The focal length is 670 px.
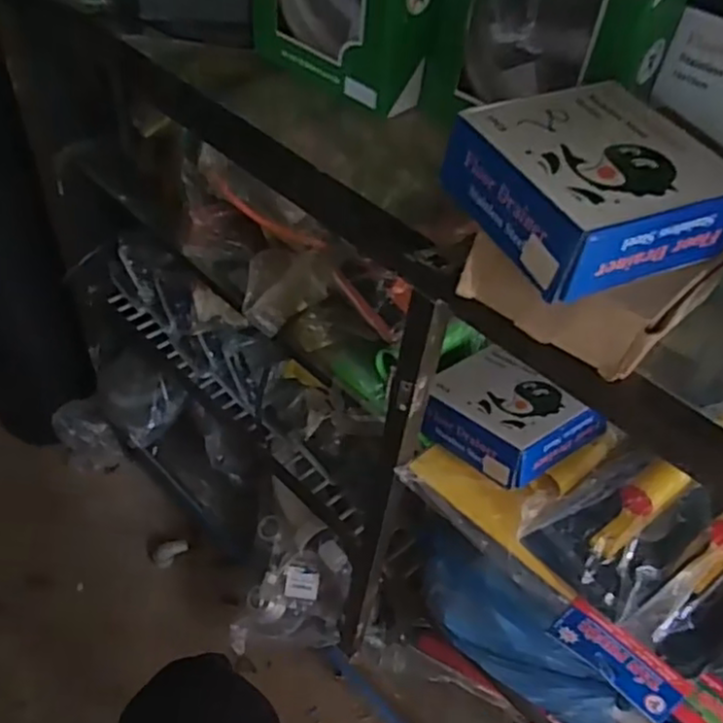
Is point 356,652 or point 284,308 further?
point 356,652

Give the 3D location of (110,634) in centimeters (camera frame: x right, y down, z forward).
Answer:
(-48.2, 52.2, 118.7)

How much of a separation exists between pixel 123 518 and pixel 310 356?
2.751 ft

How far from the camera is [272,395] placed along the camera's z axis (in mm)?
1022

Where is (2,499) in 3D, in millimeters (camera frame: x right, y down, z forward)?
(-751, 288, 1324)

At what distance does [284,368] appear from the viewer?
1.004 meters

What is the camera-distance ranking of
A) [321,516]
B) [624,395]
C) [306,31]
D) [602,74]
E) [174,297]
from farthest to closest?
[174,297], [321,516], [306,31], [602,74], [624,395]

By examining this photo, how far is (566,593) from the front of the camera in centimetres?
59.1

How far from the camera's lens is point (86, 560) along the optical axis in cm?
128.3

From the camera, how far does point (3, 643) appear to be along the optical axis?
1.140m

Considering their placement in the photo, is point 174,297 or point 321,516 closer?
point 321,516

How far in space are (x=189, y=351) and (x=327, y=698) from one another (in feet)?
2.249

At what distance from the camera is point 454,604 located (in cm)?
77.0

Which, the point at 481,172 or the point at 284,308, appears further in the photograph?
the point at 284,308

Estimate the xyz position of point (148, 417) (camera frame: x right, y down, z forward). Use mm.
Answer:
(-396, 108, 1216)

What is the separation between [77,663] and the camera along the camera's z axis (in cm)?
114.4

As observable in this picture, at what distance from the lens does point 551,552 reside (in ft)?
1.995

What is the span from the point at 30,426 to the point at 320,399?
2.947 ft

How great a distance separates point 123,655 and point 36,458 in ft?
1.594

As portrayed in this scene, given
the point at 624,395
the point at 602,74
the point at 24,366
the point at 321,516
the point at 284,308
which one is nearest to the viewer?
the point at 624,395

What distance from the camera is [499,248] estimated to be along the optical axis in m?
0.467

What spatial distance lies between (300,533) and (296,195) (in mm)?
560

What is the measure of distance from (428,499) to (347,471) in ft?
0.958
